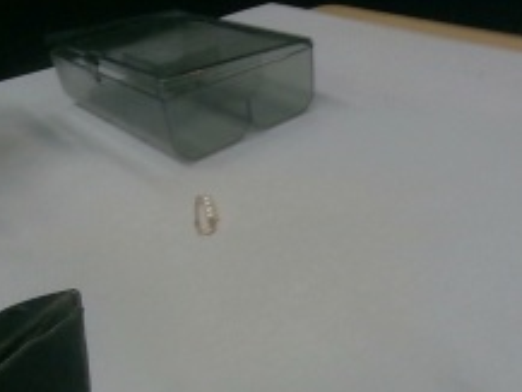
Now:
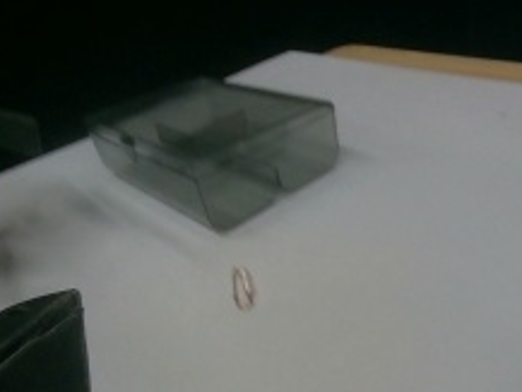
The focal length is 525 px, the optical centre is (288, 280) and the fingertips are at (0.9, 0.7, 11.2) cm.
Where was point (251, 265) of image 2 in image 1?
[216, 195]
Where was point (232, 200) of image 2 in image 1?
[199, 132]
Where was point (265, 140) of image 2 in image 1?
[239, 72]
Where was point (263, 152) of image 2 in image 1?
[236, 85]
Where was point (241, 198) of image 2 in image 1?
[210, 131]
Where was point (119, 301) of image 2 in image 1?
[71, 222]
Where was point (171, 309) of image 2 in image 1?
[128, 231]
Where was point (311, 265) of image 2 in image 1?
[279, 198]
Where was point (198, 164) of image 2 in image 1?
[166, 88]
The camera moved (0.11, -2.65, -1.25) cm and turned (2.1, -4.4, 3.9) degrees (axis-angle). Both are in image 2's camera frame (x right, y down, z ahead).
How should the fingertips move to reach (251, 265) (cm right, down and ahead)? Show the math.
In image 1: (216, 195)
Lens distortion: small
Corrected for the turn = (216, 195) rotated by (-2.1, 4.4, -3.9) degrees = (252, 219)
Shift in y = 219 - 265 = -46 px
Pixels from centre = 219 - 280 = -61 px
Depth = (focal length * move down - pixels from centre * move ahead) / shift = (525 * (-2.65) - (-61) * (-1.25)) / (-46) = (-1391.25 - 76.25) / (-46) = -1467.5 / (-46) = 31.9 cm
Right of the camera = (x - centre x) * depth / focal length = (251 - 288) * 31.9 / 525 = -2.2 cm
Down from the camera = (y - centre y) * depth / focal length = (265 - 280) * 31.9 / 525 = -0.9 cm
From the fingertips = (right, down, depth) - fingertips = (-2.2, -0.9, 31.9) - (0.9, 0.7, 11.2) = (-3.1, -1.6, 20.7) cm
Between the fingers? no
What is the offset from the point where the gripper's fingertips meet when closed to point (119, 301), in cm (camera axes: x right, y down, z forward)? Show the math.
In image 1: (71, 222)
Lens distortion: small
Corrected for the turn = (71, 222) rotated by (-2.1, 4.4, -3.9) degrees = (115, 256)
Shift in y = 256 - 301 = -45 px
Pixels from centre = 256 - 280 = -24 px
Depth = (focal length * move down - pixels from centre * move ahead) / shift = (525 * (-2.65) - (-24) * (-1.25)) / (-45) = (-1391.25 - 30) / (-45) = -1421.25 / (-45) = 31.6 cm
Right of the camera = (x - centre x) * depth / focal length = (119 - 288) * 31.6 / 525 = -10.2 cm
Down from the camera = (y - centre y) * depth / focal length = (301 - 280) * 31.6 / 525 = 1.3 cm
From the fingertips = (right, down, depth) - fingertips = (-10.2, 1.3, 31.6) - (0.9, 0.7, 11.2) = (-11.1, 0.6, 20.4) cm
Between the fingers? no
